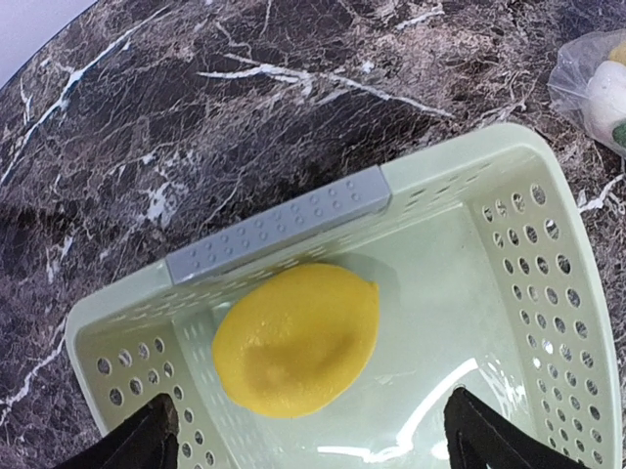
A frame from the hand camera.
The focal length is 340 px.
- Compute the norm of the vector from the point at (288, 218) to the point at (318, 327). (Unit: inches)
- roughly 2.2 inches
- What's the distance to the yellow lemon at (295, 340) from the camera position in inches?
- I'd say 5.3 inches.
- Is the point at (167, 49) at a shallower depth than the point at (288, 218)? Answer yes or no.
- No
- How far apart are the pale green basket at (548, 254) and the yellow lemon at (295, 340) in real space, point to point in inches?
- Roughly 4.4 inches in a straight line.
